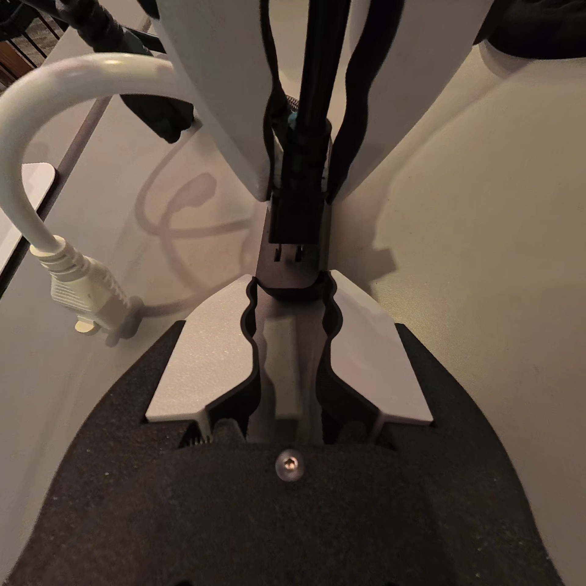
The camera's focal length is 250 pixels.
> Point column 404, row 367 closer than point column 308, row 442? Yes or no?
Yes
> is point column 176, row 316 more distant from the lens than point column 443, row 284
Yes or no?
Yes
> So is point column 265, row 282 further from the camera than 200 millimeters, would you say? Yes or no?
No
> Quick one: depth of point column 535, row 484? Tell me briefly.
Along the camera's viewing axis, point column 535, row 484 is 107 millimeters out.
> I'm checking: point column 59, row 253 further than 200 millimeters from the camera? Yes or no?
No
